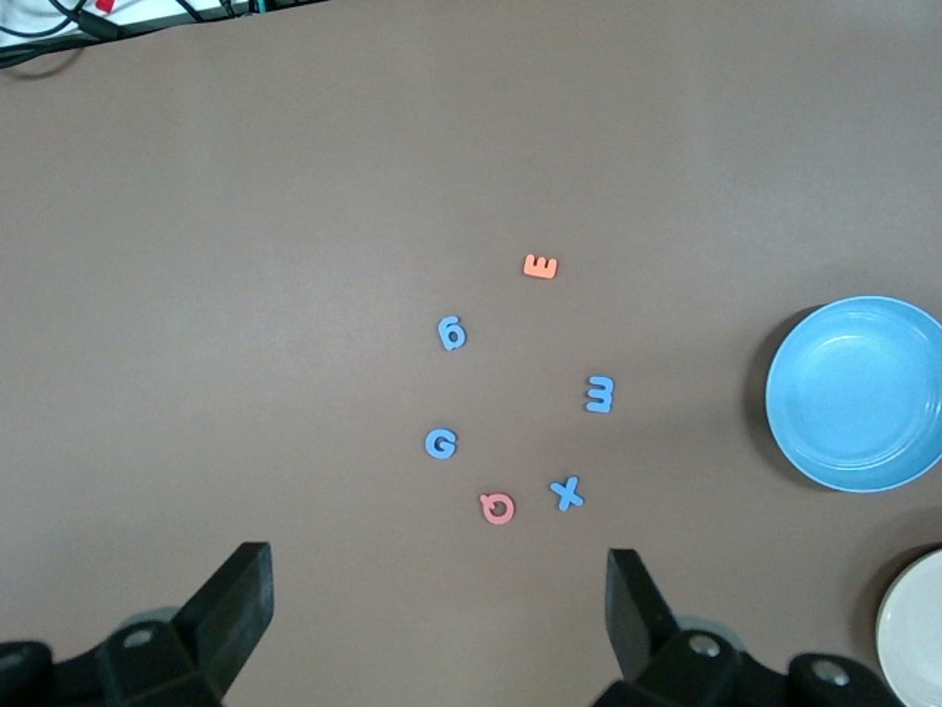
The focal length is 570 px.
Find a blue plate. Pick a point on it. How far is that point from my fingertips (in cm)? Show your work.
Where the fingertips would meet: pixel (439, 575), depth: about 16.4 cm
Blue plate: pixel (855, 376), depth: about 58.1 cm
Forward = object depth - fingertip depth = 58.1 - 16.4 = 41.7 cm
Right of the fingertips: about 40.1 cm
Down from the fingertips: about -4.5 cm
Distance = sqrt(forward^2 + right^2 + down^2) = sqrt(41.7^2 + 40.1^2 + (-4.5)^2) = 58.0 cm
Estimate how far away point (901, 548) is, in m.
0.598
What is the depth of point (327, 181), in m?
0.597
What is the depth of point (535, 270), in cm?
59.0
